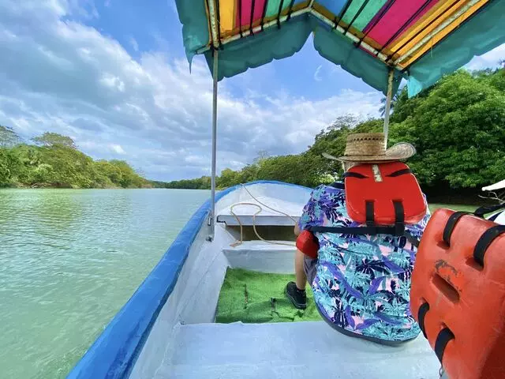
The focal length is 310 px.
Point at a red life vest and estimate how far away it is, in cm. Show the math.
Pixel: (377, 203)
Edge pixels: (297, 242), (417, 182)
Size in pixels = sqrt((417 - 297)**2 + (242 - 182)**2) = 134 px
Physical size ~ 52.4 cm
Depth = focal length * physical size / size in pixels = 310 * 52.4 / 134 = 121.2 cm
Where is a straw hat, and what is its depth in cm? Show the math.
Pixel: (372, 149)
Edge pixels: (323, 153), (415, 150)
Size in pixels = sqrt((415 - 323)**2 + (153 - 150)**2) = 92 px
Physical size ~ 43.5 cm
Depth = focal length * physical size / size in pixels = 310 * 43.5 / 92 = 146.6 cm
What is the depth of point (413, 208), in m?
1.183
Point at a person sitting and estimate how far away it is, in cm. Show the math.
Pixel: (358, 260)
Edge pixels: (352, 135), (363, 337)
Size in pixels = sqrt((363 - 352)**2 + (337 - 135)**2) = 202 px
Physical size ~ 81.6 cm
Depth = focal length * physical size / size in pixels = 310 * 81.6 / 202 = 125.2 cm
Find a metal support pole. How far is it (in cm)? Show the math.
Pixel: (215, 148)
Edge pixels: (211, 240), (216, 49)
Size in pixels = sqrt((216 - 211)**2 + (240 - 49)**2) = 191 px
Physical size ~ 136.4 cm
Depth = focal length * physical size / size in pixels = 310 * 136.4 / 191 = 221.4 cm
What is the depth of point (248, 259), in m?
2.419
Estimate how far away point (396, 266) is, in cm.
121.0
